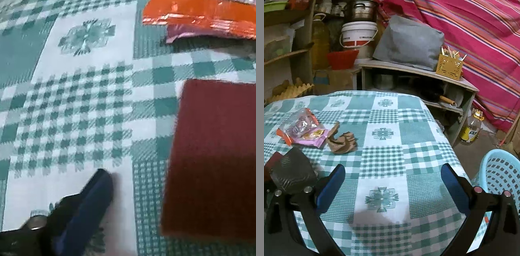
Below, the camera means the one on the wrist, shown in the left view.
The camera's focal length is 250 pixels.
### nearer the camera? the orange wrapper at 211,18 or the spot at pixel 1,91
orange wrapper at 211,18

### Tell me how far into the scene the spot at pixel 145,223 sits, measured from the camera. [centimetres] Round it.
11

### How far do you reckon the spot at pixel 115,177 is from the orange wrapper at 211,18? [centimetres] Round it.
10

